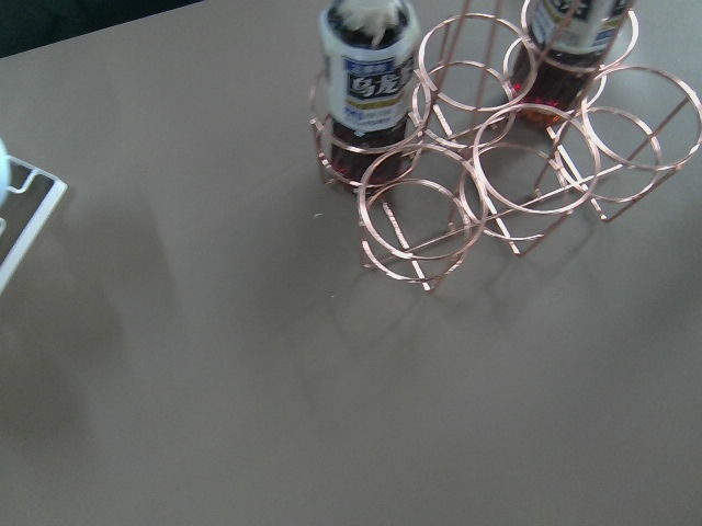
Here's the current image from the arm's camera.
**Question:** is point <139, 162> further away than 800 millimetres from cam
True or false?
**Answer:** false

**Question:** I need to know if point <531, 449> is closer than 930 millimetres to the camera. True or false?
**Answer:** true

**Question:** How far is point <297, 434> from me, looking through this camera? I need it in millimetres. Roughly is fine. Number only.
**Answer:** 401

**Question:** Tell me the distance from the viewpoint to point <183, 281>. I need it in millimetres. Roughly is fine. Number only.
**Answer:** 435

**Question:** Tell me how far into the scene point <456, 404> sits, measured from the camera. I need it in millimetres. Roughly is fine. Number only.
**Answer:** 410

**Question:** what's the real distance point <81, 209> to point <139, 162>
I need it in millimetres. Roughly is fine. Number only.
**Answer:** 65

